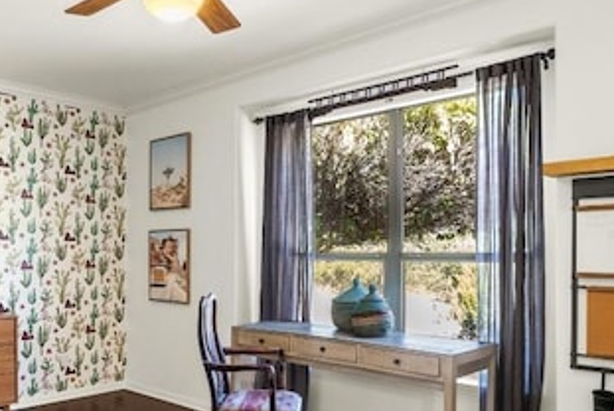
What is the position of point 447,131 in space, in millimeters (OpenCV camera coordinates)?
(823, -436, 3912)

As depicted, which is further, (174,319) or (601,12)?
(174,319)

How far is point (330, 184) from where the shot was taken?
4367mm

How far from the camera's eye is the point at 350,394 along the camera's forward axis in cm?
406

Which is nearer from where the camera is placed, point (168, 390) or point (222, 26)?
point (222, 26)

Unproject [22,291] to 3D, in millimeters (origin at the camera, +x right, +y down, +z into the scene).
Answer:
(-2332, 700, 4575)

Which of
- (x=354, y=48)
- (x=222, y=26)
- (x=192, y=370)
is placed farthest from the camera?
(x=192, y=370)

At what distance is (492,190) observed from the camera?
3562 millimetres

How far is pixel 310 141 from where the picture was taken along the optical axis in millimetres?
4359

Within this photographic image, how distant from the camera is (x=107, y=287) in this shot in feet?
17.1

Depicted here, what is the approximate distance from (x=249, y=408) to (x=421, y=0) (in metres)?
2.37

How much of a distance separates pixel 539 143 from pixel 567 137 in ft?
0.84

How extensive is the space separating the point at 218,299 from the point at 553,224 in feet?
7.95

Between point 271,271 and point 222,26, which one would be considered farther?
point 271,271

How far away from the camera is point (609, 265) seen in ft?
9.77

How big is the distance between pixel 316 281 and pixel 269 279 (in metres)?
0.34

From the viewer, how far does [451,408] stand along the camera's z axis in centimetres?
297

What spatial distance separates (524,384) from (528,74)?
1.62 metres

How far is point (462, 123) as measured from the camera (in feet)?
12.7

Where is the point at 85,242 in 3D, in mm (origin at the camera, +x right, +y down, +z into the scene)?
(-1966, 322, 5068)

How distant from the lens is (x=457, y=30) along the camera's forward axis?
3.58 meters

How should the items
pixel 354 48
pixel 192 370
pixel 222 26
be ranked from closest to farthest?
pixel 222 26 → pixel 354 48 → pixel 192 370

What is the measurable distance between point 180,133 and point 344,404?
2543 mm
